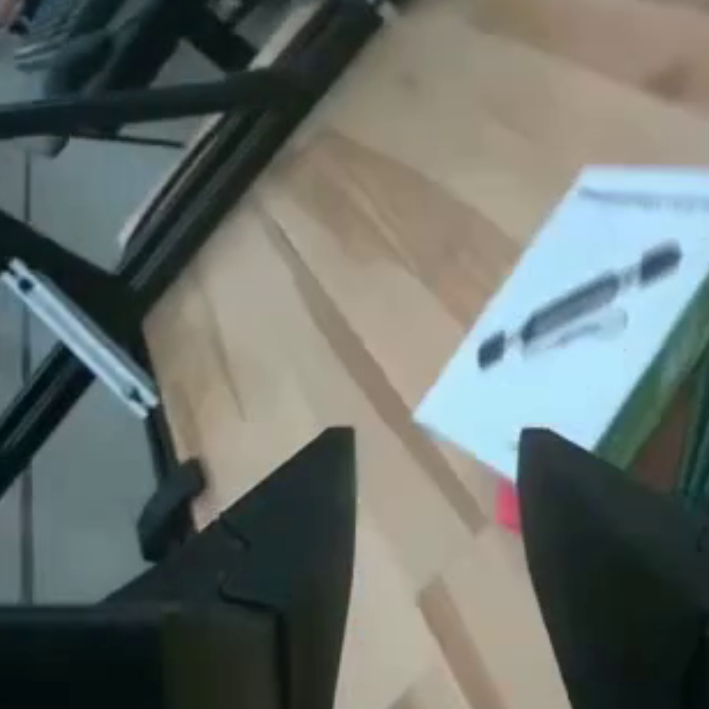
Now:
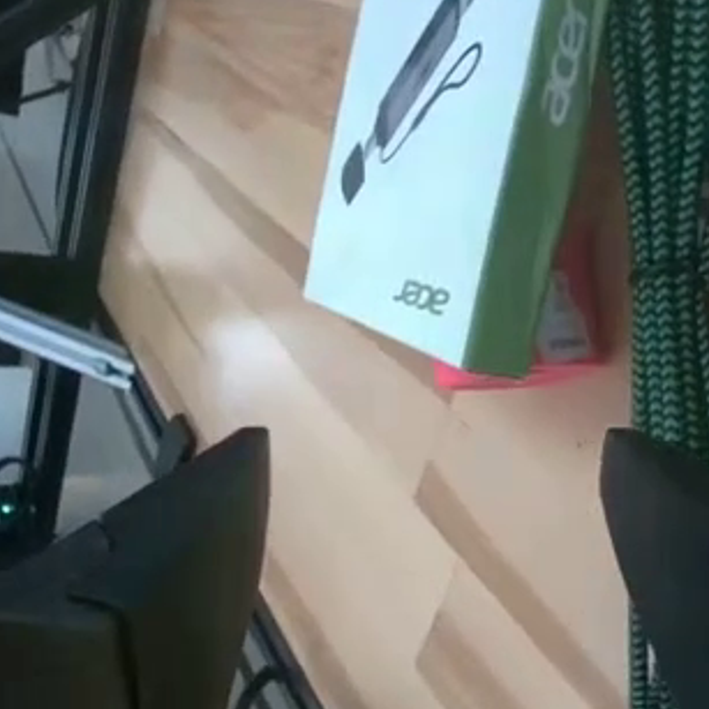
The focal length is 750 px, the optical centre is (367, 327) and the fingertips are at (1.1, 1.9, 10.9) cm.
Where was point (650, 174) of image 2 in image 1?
[702, 438]
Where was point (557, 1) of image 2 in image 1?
[688, 319]
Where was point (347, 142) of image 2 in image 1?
[491, 326]
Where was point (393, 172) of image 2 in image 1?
[529, 364]
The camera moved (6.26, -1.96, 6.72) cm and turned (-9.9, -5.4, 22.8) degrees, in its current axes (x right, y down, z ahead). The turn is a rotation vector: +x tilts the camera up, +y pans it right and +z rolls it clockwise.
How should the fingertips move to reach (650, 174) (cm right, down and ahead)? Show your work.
Match in image 1: (702, 438)
Lens distortion: small
Corrected for the turn = (702, 438) rotated by (9.9, 5.4, -22.8) degrees = (783, 153)
Shift in x = 783 - 650 = 133 px
Pixels from centre = 783 - 367 = 416 px
Depth = (focal length * move right - pixels from centre * move ahead) / shift = (750 * 6.26 - 416 * 6.72) / 133 = (4695 - 2795.52) / 133 = 1899.48 / 133 = 14.3 cm
Right of the camera = (x - centre x) * depth / focal length = (650 - 367) * 14.3 / 750 = 5.4 cm
Down from the camera = (y - centre y) * depth / focal length = (174 - 327) * 14.3 / 750 = -2.9 cm
Offset = (right, down, depth) - fingertips = (5.4, -2.9, 14.3) - (1.1, 1.9, 10.9) = (4.3, -4.8, 3.4) cm
Would the fingertips close on that exact spot? no
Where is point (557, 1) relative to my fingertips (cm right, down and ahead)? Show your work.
Match in image 1: (688, 319)
Lens distortion: small
Corrected for the turn = (688, 319) rotated by (9.9, 5.4, -22.8) degrees = (728, 38)
Shift in x = 728 - 557 = 171 px
Pixels from centre = 728 - 367 = 361 px
Depth = (focal length * move right - pixels from centre * move ahead) / shift = (750 * 6.26 - 361 * 6.72) / 171 = (4695 - 2425.92) / 171 = 2269.08 / 171 = 13.3 cm
Right of the camera = (x - centre x) * depth / focal length = (557 - 367) * 13.3 / 750 = 3.4 cm
Down from the camera = (y - centre y) * depth / focal length = (1 - 327) * 13.3 / 750 = -5.8 cm
Offset = (right, down, depth) - fingertips = (3.4, -5.8, 13.3) - (1.1, 1.9, 10.9) = (2.3, -7.7, 2.4) cm
Would the fingertips close on that exact spot? no
